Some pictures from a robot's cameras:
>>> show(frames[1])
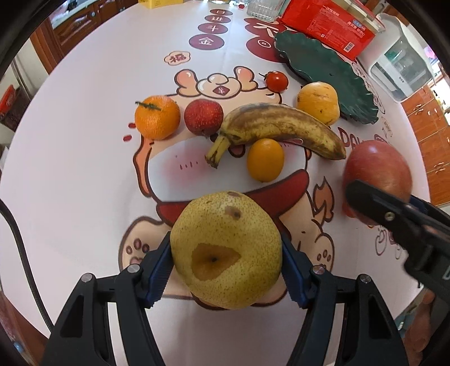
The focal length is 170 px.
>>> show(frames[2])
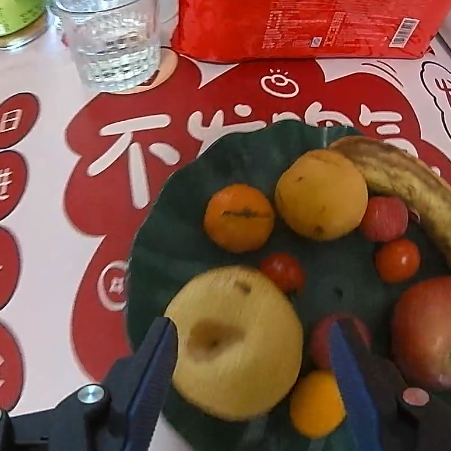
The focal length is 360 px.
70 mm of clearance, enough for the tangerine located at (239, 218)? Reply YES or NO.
YES.
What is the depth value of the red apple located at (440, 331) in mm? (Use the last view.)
Approximately 165 mm.
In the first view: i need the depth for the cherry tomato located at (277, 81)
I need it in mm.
Approximately 168 mm.
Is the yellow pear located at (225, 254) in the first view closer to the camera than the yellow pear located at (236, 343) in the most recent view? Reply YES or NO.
YES.
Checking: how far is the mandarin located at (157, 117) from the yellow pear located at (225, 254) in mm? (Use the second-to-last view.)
Approximately 108 mm.
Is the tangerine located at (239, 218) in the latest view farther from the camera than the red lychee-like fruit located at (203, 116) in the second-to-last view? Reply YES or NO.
YES.
